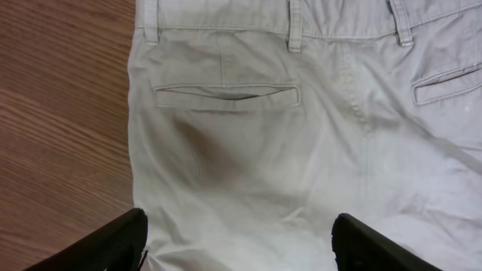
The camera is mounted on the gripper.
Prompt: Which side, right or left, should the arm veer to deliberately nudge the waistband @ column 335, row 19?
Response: right

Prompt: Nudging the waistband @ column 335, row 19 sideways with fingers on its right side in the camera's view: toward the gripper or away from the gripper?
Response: toward the gripper

